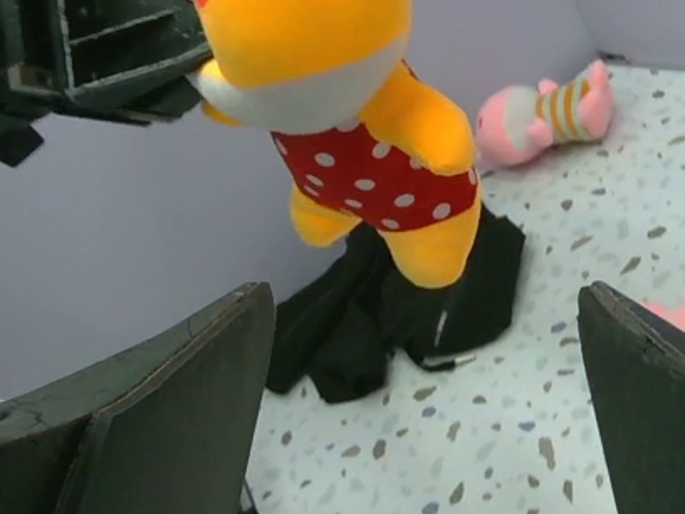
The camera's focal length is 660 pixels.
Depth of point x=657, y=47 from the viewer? From the lens, point x=657, y=47 is about 32.2in away.
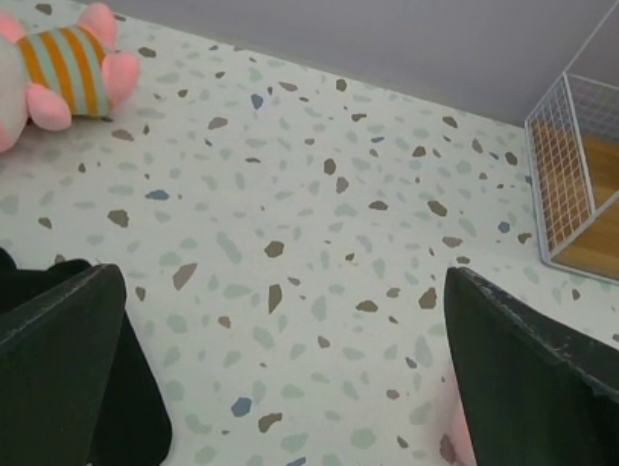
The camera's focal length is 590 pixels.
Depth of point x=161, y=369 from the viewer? From the lens, point x=161, y=369 is about 17.0in away.
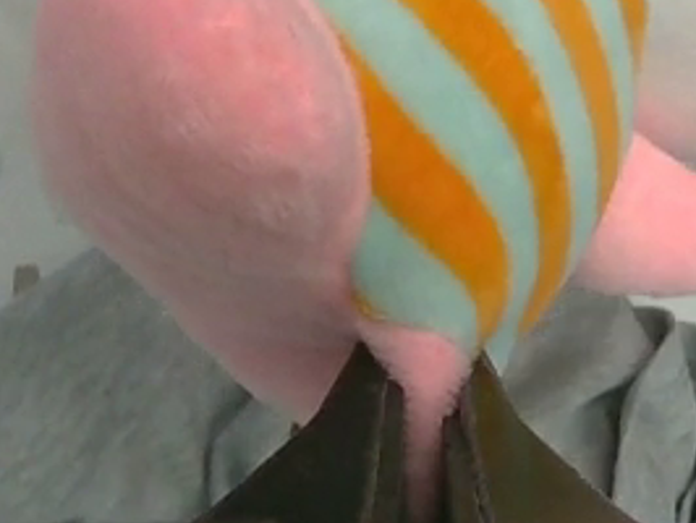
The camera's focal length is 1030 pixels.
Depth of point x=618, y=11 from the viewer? From the lens, point x=618, y=11 is about 5.4in away.
